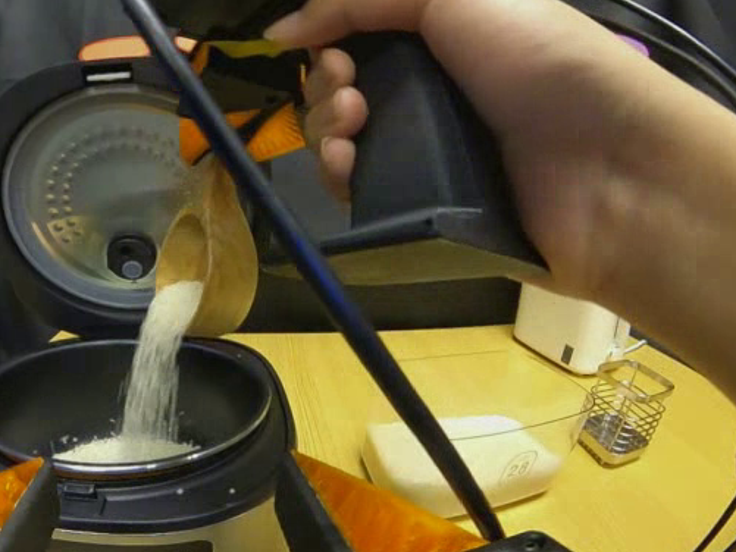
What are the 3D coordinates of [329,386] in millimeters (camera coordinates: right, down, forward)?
(-45, 168, 615)

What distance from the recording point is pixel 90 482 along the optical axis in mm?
153

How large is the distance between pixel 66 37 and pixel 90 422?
83.9 cm

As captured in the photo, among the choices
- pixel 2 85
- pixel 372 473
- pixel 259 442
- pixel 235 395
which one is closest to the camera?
pixel 259 442

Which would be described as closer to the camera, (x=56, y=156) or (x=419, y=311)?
(x=56, y=156)

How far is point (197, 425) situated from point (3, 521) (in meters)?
0.234

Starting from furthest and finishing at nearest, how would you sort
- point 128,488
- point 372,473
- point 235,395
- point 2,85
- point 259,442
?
point 2,85, point 372,473, point 235,395, point 259,442, point 128,488

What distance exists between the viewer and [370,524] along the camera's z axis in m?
0.104

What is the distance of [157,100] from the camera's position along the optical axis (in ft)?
0.856

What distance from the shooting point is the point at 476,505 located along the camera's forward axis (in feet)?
0.424

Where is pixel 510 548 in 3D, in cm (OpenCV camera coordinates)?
(3.9, 6.4, 8.3)

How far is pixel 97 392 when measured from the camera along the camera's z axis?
288 millimetres

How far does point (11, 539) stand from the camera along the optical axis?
6.8cm

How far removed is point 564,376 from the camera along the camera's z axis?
0.665 m

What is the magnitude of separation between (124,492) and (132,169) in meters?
0.245

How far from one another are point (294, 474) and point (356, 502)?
25 mm

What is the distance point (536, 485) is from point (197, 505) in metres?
0.321

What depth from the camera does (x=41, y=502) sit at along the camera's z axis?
9.3cm

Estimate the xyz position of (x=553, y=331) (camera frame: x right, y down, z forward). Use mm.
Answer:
(309, 95, 712)

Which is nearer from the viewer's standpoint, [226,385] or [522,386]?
[226,385]

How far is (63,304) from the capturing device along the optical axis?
0.968ft

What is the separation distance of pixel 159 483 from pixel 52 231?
23.3 cm

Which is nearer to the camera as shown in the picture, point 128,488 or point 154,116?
point 128,488
